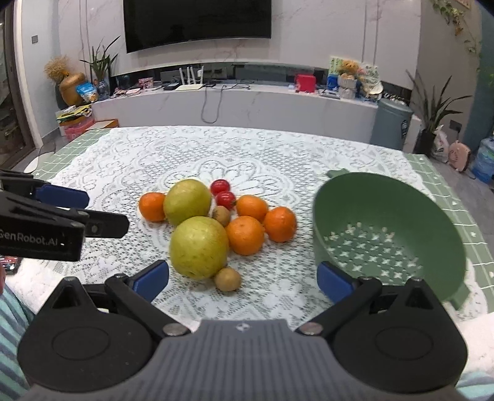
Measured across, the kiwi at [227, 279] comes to three centimetres.
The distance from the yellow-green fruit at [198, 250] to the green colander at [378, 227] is twenty-five centimetres.
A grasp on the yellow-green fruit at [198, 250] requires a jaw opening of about six centimetres.
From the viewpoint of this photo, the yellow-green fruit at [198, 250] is twenty-two centimetres away.
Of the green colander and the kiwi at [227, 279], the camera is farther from the green colander.
